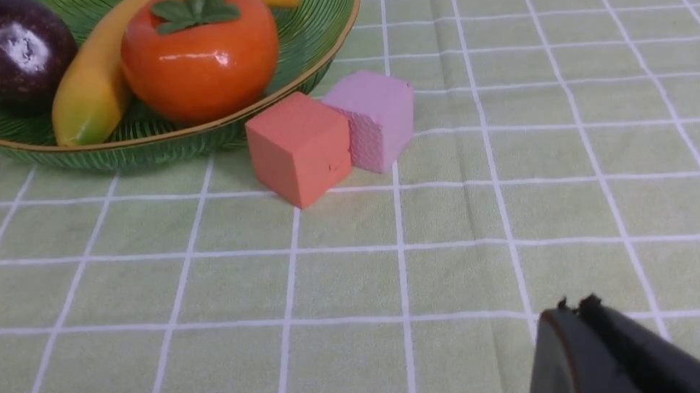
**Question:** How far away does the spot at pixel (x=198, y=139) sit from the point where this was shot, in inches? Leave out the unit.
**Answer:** 12.3

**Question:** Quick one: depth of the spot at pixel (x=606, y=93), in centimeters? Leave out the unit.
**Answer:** 36.1

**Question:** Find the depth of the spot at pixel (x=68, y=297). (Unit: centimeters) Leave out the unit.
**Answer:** 28.1

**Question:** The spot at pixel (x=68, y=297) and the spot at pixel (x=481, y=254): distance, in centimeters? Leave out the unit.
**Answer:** 17.9

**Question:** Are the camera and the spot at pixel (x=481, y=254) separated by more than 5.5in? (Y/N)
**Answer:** Y.

